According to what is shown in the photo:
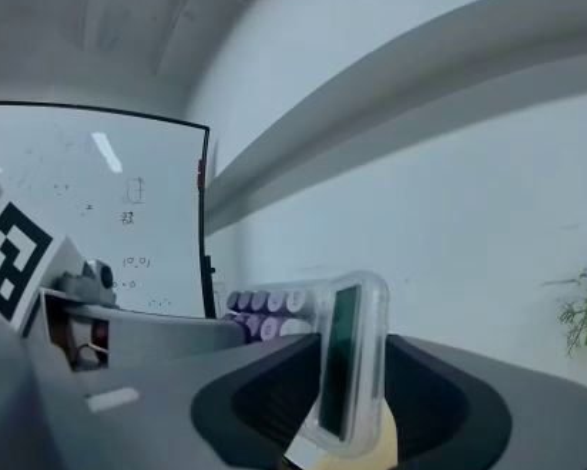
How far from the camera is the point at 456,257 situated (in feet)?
1.103

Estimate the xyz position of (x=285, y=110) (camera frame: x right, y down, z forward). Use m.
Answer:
(-0.034, -0.329, 0.533)

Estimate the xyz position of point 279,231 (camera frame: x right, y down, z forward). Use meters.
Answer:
(-0.050, -0.013, 0.806)

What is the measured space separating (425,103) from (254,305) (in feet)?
1.733

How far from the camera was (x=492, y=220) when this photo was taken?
281 millimetres

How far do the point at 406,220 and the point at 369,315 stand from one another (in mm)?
395

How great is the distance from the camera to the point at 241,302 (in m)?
0.164

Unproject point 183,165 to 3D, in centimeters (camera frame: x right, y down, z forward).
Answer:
(-45.0, -26.7, 83.9)

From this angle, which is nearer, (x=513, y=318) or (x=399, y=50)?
(x=513, y=318)

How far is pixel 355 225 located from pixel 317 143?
0.312 meters

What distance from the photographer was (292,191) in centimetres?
75.1

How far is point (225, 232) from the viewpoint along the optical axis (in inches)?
48.16

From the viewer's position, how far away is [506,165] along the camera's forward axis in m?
0.254

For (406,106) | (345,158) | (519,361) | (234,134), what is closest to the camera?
(519,361)

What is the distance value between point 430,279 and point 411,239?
0.098m

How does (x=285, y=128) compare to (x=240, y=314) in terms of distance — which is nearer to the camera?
(x=240, y=314)

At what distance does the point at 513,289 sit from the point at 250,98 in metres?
0.947

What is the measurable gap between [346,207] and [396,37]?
1.350 ft

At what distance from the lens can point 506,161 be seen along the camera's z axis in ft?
0.833

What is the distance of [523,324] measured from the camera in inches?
8.80

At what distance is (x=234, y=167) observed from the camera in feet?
2.752

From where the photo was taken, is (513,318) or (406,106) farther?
(406,106)

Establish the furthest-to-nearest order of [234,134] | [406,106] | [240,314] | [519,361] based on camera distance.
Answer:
[234,134], [406,106], [519,361], [240,314]
